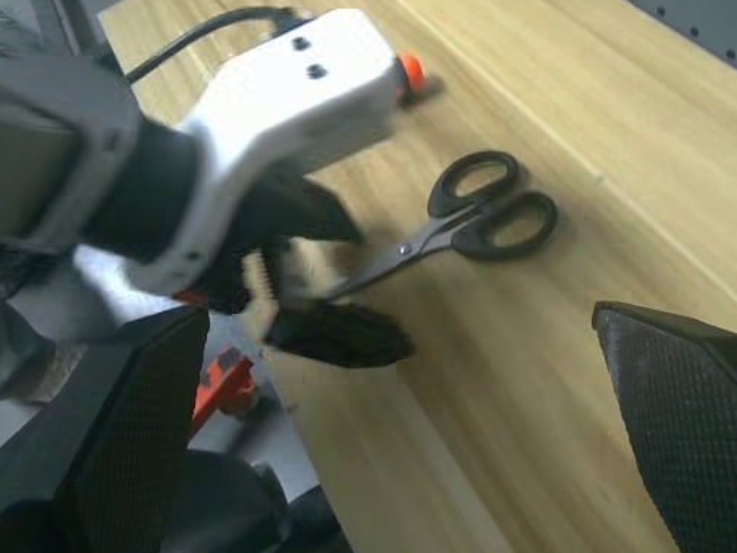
[INFO] camera range to the spot at pixel (52, 244): 17.0 cm
[INFO] the spot at pixel (466, 477) depth value: 23.7 cm
[INFO] range the spot at pixel (162, 200) to the spot at pixel (363, 213): 15.3 cm
[INFO] the spot at pixel (363, 213) rearward offset from the spot at pixel (162, 200): 13.9 cm
